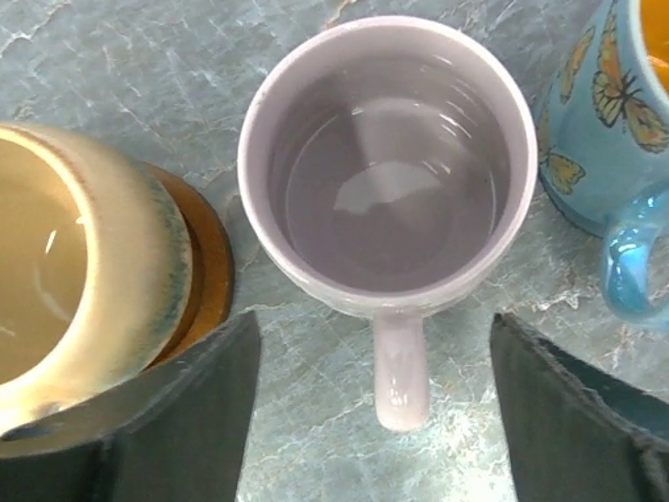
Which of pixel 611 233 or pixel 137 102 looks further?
pixel 137 102

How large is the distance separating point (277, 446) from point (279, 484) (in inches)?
0.67

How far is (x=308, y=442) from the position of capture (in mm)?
257

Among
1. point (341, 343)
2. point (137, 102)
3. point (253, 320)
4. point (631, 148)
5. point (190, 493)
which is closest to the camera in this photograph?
point (190, 493)

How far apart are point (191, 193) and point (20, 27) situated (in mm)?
124

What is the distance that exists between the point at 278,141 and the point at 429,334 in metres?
0.114

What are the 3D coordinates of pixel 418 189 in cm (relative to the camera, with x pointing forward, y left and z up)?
(24.8, -3.7, 2.7)

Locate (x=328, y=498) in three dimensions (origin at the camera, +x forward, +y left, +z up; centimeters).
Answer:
(25.4, 0.2, -11.1)

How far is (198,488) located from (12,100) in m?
0.259

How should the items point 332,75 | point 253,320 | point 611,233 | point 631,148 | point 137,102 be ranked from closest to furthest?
point 253,320 < point 631,148 < point 332,75 < point 611,233 < point 137,102

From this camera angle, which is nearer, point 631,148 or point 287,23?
point 631,148

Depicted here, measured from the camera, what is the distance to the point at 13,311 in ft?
0.780

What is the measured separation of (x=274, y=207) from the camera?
191mm

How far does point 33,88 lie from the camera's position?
288mm

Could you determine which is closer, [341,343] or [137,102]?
[341,343]

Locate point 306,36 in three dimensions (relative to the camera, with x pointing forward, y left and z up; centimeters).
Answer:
(27.6, 1.3, 10.3)

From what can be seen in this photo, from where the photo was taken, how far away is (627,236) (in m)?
0.217

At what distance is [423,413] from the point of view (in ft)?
0.603

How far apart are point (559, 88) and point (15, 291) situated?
231 mm

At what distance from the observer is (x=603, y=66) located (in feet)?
0.534

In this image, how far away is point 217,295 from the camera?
0.846ft

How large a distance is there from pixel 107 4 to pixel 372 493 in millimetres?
264

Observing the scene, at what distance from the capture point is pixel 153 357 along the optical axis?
0.220 m
